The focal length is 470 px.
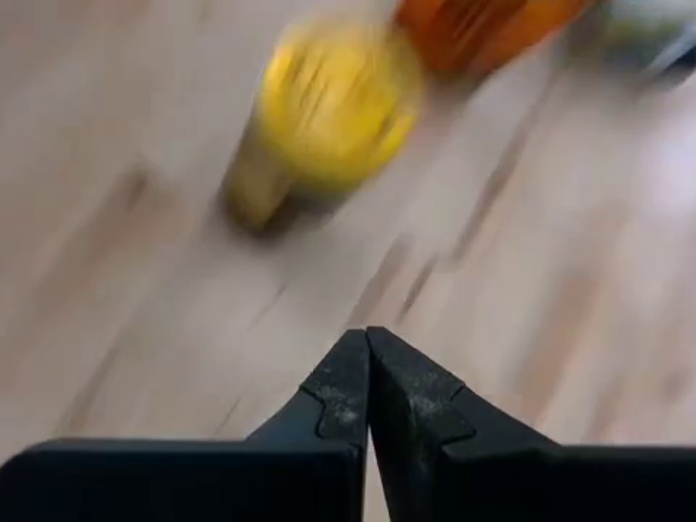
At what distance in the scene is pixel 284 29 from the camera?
0.264m

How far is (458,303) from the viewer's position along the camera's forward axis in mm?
273

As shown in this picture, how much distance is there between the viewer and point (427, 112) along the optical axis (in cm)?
29.0

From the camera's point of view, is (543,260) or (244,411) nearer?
(244,411)

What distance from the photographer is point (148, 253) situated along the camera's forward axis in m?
0.215

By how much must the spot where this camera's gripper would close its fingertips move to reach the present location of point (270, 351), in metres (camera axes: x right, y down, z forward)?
(-0.041, 0.024, 0.118)

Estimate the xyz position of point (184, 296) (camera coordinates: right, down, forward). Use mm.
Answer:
(-78, 17, 218)

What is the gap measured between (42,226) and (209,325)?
8.6cm

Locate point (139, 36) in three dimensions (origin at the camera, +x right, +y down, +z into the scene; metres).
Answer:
(-0.106, -0.114, 0.232)

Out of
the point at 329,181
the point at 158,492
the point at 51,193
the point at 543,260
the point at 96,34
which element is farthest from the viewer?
the point at 543,260

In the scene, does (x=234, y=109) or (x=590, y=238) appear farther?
(x=590, y=238)

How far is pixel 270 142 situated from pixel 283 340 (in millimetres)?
120

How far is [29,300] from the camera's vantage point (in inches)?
7.59

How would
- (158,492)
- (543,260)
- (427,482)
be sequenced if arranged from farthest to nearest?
1. (543,260)
2. (427,482)
3. (158,492)

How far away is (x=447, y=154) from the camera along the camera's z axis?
290mm

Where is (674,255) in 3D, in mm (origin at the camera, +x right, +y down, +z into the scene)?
(231, -4, 348)

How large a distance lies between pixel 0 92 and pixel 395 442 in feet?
0.769

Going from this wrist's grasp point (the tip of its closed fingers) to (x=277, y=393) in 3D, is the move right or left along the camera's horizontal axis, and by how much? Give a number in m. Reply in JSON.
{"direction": "left", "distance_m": 0.037}

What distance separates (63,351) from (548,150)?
308 millimetres

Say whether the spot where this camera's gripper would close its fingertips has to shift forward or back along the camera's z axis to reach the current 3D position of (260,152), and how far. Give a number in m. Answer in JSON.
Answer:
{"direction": "forward", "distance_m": 0.041}

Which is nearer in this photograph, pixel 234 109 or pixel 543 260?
pixel 234 109

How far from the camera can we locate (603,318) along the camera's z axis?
0.312 metres

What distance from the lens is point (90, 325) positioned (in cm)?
20.0

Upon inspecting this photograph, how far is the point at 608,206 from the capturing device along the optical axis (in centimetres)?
33.2

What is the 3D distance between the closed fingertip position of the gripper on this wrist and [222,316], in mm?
129

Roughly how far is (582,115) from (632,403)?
7.73 inches

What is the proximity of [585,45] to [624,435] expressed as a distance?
0.271m
